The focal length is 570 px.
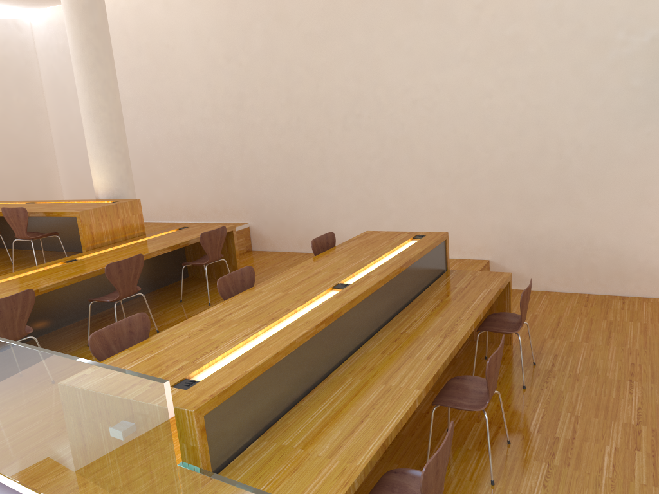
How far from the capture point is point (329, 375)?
119 inches

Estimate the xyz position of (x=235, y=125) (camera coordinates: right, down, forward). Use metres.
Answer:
(-1.20, -1.56, 7.33)

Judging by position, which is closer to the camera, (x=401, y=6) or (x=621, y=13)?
(x=621, y=13)

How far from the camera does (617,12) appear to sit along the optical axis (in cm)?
508

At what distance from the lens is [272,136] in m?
7.10

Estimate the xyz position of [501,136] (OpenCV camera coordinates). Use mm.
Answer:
(1749, -1128, 5798)

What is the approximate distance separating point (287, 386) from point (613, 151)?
165 inches

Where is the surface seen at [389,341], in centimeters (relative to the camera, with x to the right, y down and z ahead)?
(36, 57, 341)

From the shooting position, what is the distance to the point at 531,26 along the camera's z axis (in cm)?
544

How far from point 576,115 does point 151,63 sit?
544cm

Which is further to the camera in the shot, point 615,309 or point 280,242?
point 280,242

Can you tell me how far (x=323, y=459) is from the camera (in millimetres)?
2281

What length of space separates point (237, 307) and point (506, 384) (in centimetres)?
202

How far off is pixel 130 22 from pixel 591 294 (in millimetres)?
6715

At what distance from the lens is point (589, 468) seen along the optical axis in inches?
120

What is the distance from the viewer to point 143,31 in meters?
7.69

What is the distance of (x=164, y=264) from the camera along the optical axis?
20.4ft

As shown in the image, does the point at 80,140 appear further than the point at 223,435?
Yes

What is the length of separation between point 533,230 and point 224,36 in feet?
14.3

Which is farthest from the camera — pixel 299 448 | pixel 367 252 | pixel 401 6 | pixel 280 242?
pixel 280 242

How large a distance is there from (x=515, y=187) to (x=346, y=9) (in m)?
2.66

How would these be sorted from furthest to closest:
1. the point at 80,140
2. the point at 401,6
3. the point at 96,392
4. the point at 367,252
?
1. the point at 80,140
2. the point at 401,6
3. the point at 367,252
4. the point at 96,392

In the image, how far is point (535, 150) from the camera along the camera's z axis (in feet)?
18.6
